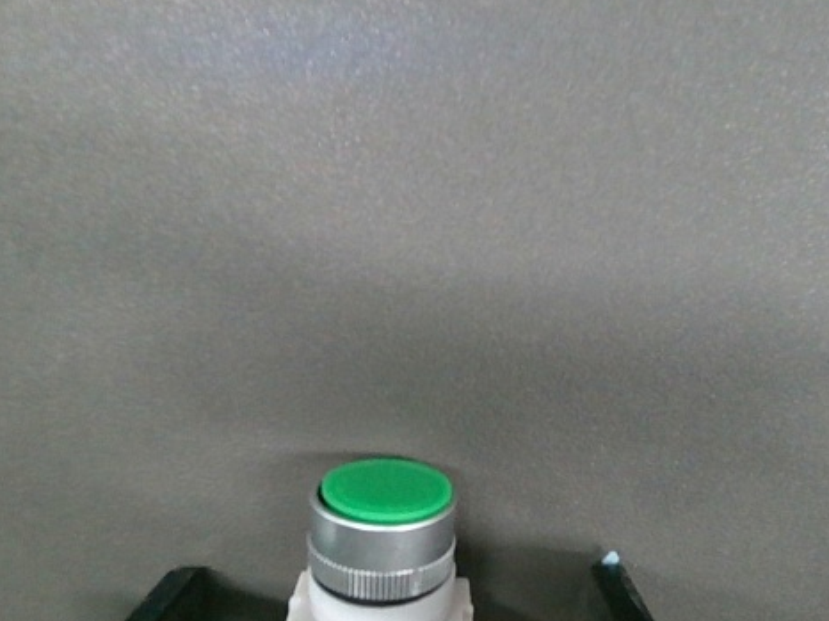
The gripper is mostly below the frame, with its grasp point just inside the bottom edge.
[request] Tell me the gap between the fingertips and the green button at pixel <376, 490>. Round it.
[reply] 2 inches.
